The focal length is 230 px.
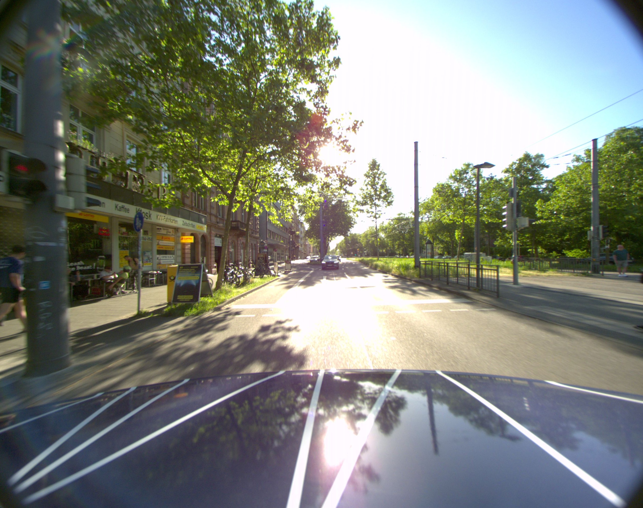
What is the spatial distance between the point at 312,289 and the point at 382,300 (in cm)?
379

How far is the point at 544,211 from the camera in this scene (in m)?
24.7

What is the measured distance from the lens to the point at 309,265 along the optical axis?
121 feet

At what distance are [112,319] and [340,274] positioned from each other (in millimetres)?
17770

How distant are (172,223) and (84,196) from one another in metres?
9.00

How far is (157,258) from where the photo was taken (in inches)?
513

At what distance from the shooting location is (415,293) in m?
10.3

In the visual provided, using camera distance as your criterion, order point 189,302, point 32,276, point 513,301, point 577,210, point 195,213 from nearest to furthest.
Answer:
point 32,276 → point 189,302 → point 513,301 → point 195,213 → point 577,210

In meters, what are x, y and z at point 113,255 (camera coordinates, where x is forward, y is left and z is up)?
(10.28, 9.52, 0.06)

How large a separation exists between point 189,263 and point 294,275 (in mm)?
7788

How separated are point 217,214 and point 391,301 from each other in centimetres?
1761

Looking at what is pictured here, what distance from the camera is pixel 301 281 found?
14933 mm

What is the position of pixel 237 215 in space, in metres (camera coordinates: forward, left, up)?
(24.85, 9.44, 4.47)

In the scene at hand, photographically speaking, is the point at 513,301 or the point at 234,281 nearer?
the point at 513,301

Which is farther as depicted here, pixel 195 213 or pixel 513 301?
pixel 195 213

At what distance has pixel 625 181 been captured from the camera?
66.8 feet

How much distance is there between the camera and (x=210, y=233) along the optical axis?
1882cm

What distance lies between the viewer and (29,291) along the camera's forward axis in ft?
9.60

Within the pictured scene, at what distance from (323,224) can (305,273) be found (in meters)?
22.8

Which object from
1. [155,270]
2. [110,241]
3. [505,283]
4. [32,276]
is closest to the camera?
[32,276]

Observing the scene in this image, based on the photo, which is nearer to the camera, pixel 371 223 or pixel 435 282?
pixel 435 282

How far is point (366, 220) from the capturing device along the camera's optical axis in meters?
30.1

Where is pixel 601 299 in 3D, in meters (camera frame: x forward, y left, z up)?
(7.39, -9.11, -1.41)
